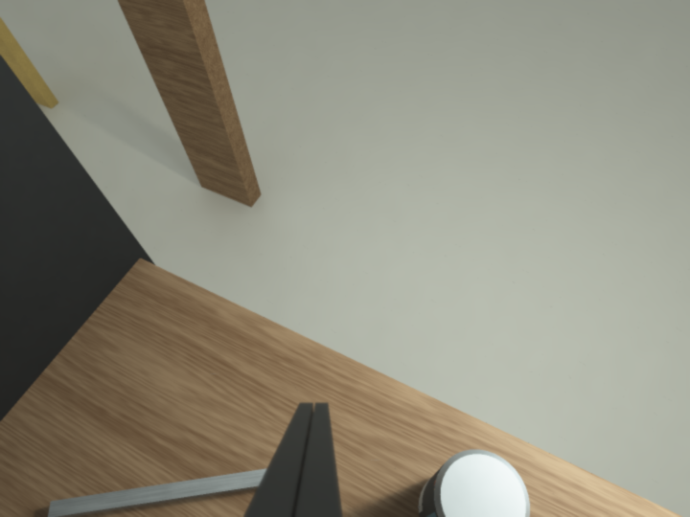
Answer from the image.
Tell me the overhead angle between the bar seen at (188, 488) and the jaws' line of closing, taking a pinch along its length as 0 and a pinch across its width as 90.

8°

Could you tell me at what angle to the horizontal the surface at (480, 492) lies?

0°

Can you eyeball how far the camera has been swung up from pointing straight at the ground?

32°

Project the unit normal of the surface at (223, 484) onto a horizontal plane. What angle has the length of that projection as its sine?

1°

